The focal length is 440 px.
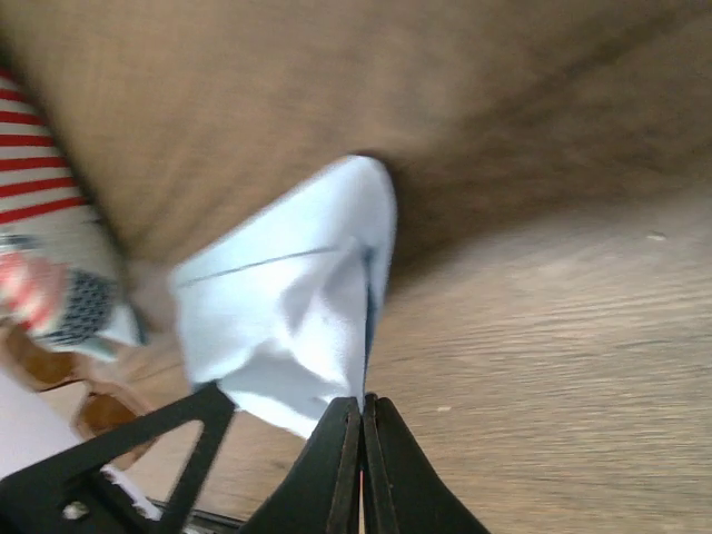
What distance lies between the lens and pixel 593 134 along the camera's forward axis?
0.077 m

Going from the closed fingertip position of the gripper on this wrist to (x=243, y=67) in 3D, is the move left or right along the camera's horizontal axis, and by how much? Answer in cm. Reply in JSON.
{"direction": "left", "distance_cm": 2.9}

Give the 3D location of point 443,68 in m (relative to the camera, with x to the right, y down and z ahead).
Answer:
(0.017, -0.038, 0.083)

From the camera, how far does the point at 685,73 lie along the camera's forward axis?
66 millimetres

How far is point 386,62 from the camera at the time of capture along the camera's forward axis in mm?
88

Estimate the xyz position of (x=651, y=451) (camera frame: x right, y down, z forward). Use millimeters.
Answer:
(79, 49, 114)

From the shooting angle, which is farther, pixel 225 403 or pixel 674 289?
pixel 225 403

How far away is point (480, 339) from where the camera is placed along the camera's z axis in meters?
0.121

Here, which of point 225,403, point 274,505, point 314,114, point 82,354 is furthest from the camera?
point 82,354

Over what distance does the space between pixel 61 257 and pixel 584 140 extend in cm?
16.9

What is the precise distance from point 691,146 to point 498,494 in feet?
0.463

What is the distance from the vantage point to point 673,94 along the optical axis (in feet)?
0.224

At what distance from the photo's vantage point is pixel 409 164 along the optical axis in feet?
0.326

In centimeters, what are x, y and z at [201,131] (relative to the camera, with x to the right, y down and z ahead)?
(-4.5, -4.0, 12.7)

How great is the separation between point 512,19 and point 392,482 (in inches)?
3.01

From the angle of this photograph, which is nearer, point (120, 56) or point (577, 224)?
point (577, 224)

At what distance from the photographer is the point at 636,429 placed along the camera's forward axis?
11.2 cm

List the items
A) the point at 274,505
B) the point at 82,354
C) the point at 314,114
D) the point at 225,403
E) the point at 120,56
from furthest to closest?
the point at 82,354, the point at 225,403, the point at 120,56, the point at 314,114, the point at 274,505

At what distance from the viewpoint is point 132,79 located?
12.9 centimetres

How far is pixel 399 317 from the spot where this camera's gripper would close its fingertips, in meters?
0.044

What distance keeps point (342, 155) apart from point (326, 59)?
2.2 cm

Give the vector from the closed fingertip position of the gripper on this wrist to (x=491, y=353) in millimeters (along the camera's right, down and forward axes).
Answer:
(37, -10, 27)

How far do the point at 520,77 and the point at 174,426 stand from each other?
0.556 ft

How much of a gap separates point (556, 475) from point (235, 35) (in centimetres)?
15.9

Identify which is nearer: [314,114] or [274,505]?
[274,505]

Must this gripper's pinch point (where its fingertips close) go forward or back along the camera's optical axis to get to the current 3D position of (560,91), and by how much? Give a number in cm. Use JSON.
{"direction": "back", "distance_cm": 1.9}

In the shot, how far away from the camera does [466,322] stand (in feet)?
0.392
